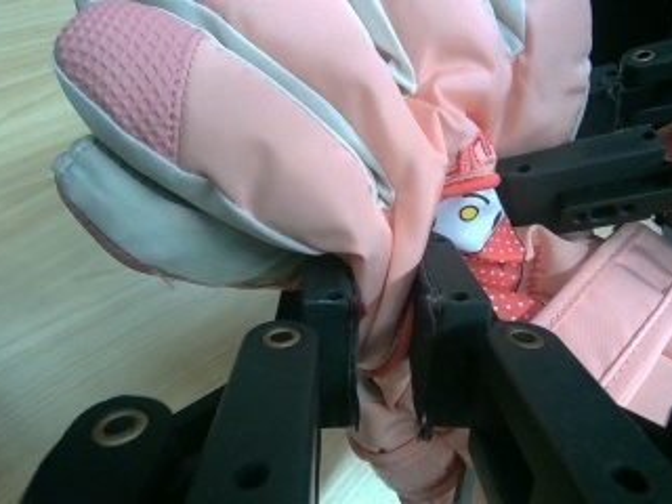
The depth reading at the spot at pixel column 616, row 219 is 9 cm.
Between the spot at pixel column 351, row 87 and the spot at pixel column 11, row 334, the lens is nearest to the spot at pixel column 351, row 87.
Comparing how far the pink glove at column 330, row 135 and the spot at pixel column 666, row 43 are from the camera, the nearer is the pink glove at column 330, row 135.
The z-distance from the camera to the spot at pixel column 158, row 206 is 8 cm.
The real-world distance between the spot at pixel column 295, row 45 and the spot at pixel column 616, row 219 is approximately 7 cm.
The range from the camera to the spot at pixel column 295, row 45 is 7 cm.
